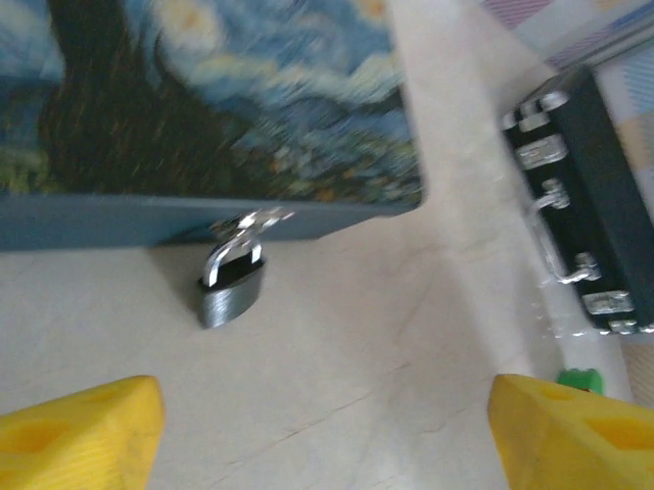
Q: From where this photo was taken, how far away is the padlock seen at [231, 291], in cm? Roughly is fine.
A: 17 centimeters.
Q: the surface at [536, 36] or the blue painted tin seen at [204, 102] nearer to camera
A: The blue painted tin seen at [204, 102] is closer.
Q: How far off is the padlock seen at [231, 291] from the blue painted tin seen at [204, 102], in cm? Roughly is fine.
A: About 8 centimeters.
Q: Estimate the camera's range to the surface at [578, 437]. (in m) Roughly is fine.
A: That's 0.06 meters.
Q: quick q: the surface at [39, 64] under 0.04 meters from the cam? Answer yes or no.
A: no
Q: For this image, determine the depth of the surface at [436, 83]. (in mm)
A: Somewhere near 382 millimeters.
